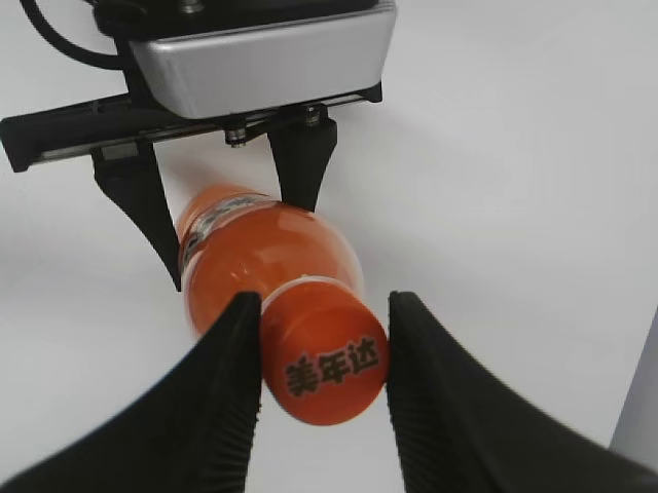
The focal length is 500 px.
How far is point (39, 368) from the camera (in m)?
0.321
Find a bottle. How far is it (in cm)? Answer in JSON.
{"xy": [245, 241], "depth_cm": 15.5}
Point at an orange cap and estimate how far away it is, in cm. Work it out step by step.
Position in the image: (325, 344)
Endpoints: (324, 281), (324, 424)
Apparent size = 424 − 281 = 143 px
Real size ≈ 3.2 cm
Distance from the camera = focal length × real size / apparent size = 500 × 3.2 / 143 = 11.2 cm
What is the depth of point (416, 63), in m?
0.379
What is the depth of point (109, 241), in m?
0.326
